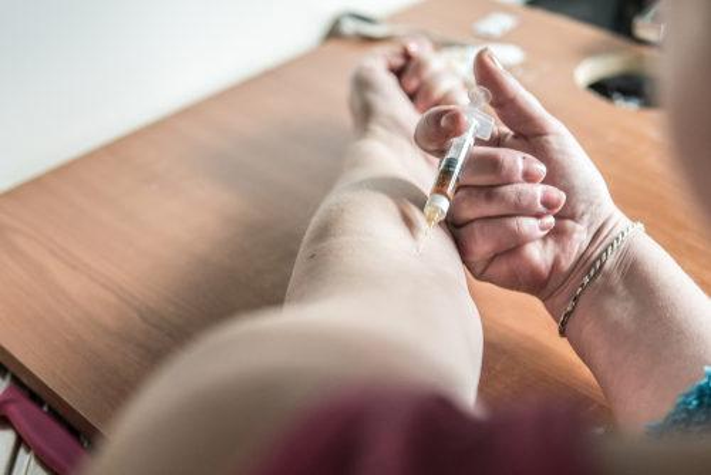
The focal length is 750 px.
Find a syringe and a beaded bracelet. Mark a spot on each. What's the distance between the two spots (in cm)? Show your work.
Syringe: pixel (457, 159), depth ≈ 34.7 cm
Beaded bracelet: pixel (593, 273), depth ≈ 35.5 cm
Difference in the image plane ≈ 8.5 cm
Depth difference = 35.5 - 34.7 = 0.8 cm
Distance = √(difference in the image plane² + depth difference²) = √(8.5² + 0.8²) = 8.5 cm
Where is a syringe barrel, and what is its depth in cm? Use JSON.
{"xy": [454, 164], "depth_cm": 34.5}
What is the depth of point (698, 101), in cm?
21.6
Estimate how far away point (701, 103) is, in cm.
21.6
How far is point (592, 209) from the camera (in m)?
0.37
